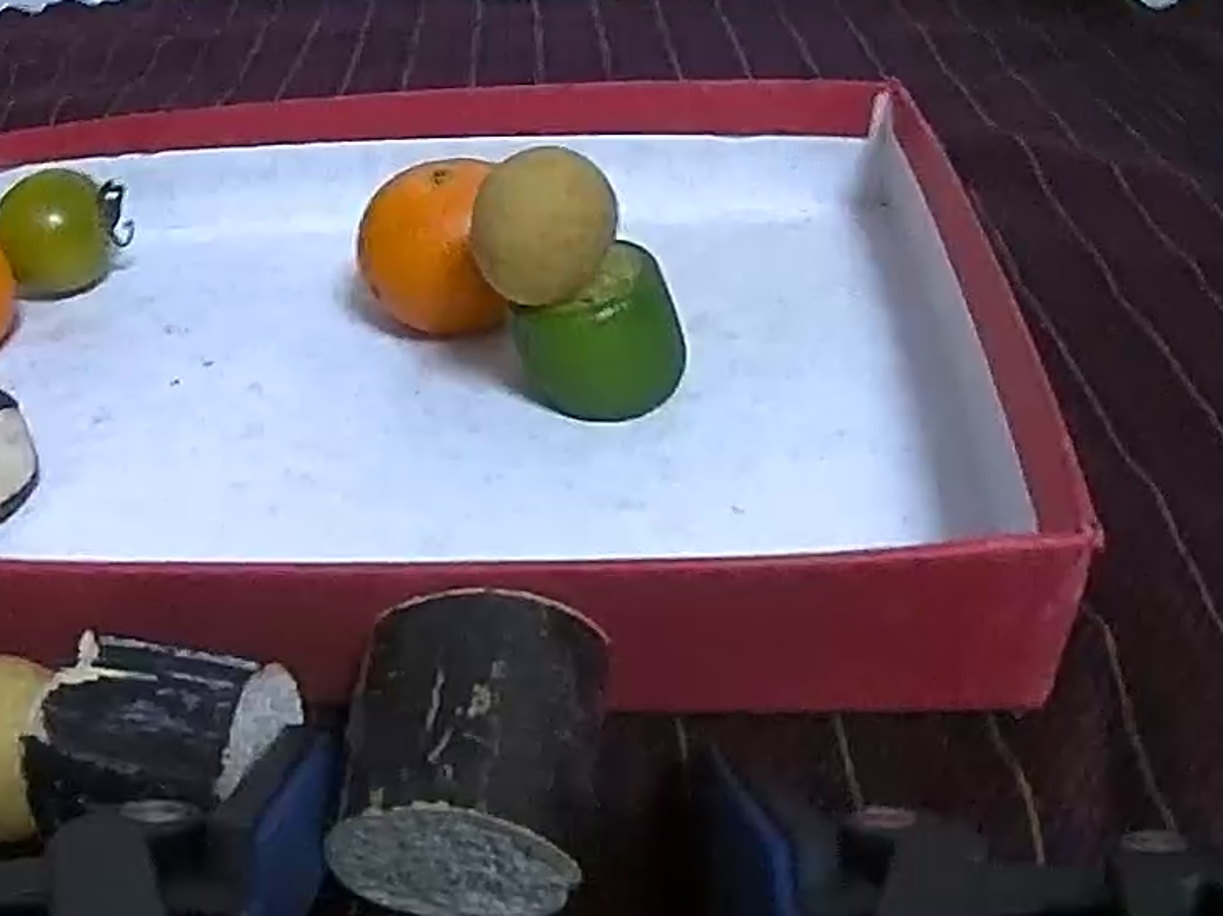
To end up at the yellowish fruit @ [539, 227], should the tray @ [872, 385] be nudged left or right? left
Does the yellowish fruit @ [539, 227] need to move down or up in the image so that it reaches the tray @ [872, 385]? down
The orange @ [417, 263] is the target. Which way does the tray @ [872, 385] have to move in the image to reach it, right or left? left
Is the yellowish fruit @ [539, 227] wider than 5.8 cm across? No.
